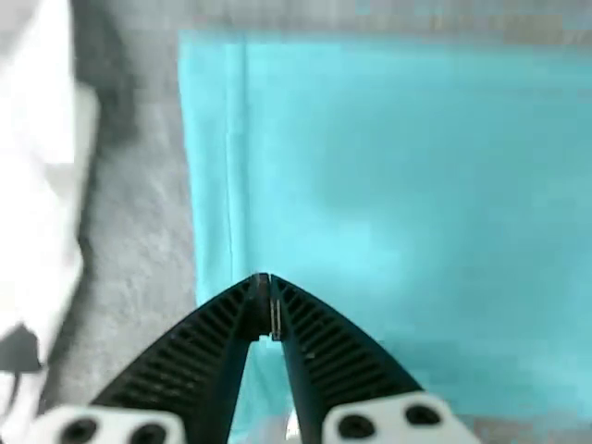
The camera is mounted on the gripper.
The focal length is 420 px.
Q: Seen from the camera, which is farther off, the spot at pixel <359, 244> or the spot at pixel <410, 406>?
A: spot at pixel <359, 244>
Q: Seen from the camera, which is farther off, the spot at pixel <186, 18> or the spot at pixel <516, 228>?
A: spot at pixel <516, 228>
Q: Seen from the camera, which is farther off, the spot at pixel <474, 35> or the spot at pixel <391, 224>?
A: spot at pixel <391, 224>
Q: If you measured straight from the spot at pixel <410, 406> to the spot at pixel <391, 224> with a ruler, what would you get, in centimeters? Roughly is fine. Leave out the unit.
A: 10
